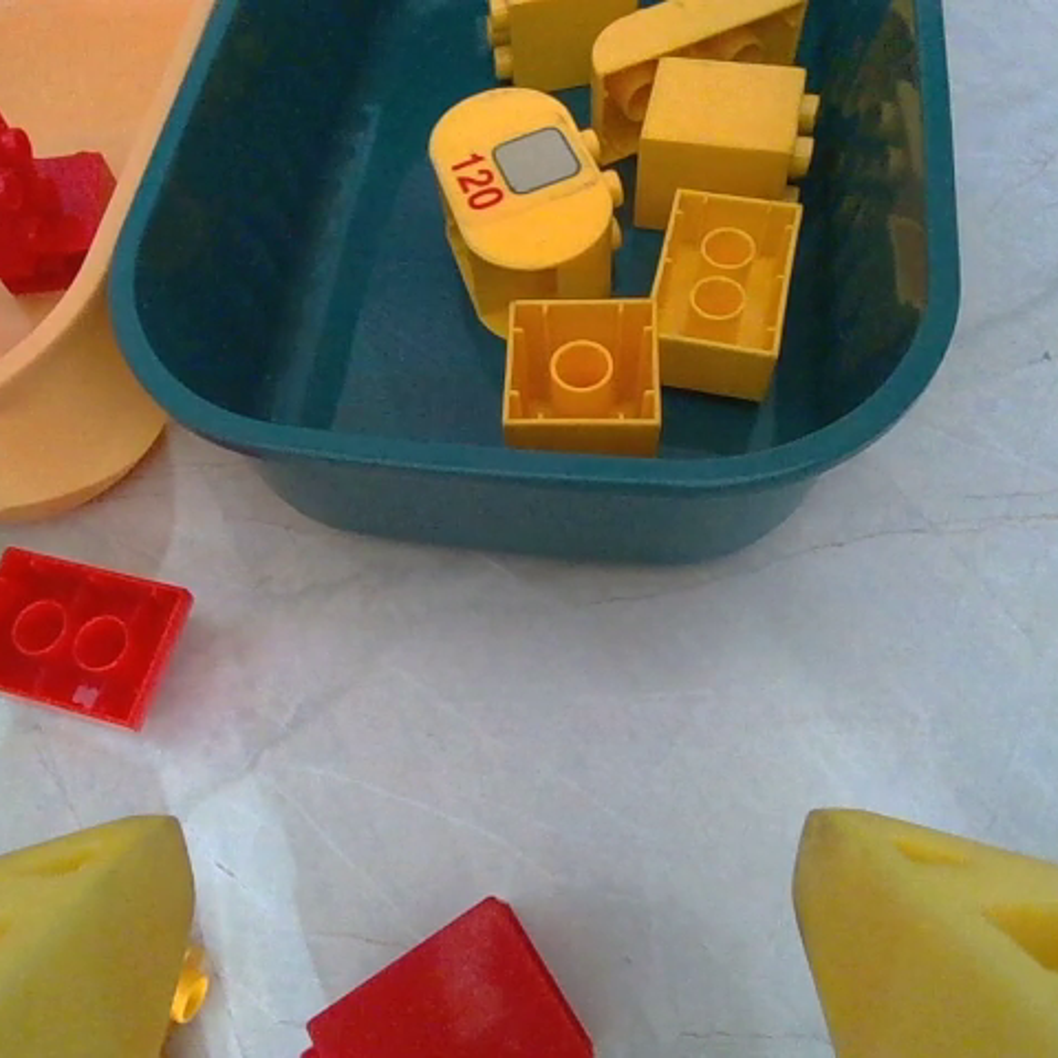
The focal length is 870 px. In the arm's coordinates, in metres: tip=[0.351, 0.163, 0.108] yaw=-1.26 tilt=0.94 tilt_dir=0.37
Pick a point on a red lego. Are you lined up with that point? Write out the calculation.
Red lego: at (455, 1010)
Going straight down, the gripper lands at: (533, 916)
Gap right in the image ≈ -0.012 m
Gap up in the image ≈ -0.016 m
Image right, in the arm's axes = (cos(yaw), sin(yaw)) = (cos(-1.26), sin(-1.26)) = (0.306, -0.952)
Image up, in the arm's axes = (-sin(yaw), cos(yaw)) = (0.952, 0.306)
Move = gap right * image right + gap up * image up = -0.012 * (0.306, -0.952) + (-0.016) * (0.952, 0.306) = (-0.019, 0.007) m
New position = tip + move = (0.351, 0.163) + (-0.019, 0.007) = (0.332, 0.170) m
Distance to move = sqrt((-0.019)^2 + 0.007^2) = 0.02025 m
Lined up (within 0.02 m)? 0.02025 >= 0.02, so no
